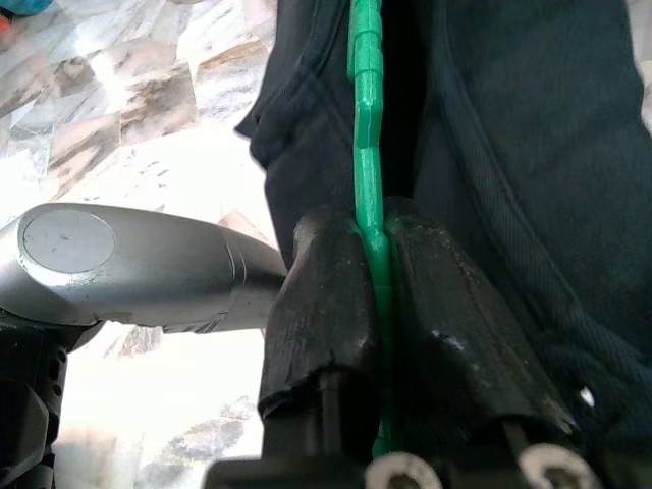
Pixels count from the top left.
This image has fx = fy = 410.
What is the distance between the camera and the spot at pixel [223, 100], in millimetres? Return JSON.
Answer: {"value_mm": 1149}
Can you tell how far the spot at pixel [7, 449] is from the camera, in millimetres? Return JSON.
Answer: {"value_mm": 191}
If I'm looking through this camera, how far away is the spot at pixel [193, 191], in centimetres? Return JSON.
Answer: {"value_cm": 103.7}
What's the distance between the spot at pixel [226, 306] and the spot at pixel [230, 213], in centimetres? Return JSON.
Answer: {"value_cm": 67.8}
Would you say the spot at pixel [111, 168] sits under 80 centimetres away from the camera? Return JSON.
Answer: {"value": false}
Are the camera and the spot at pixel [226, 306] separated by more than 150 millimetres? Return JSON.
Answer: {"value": true}
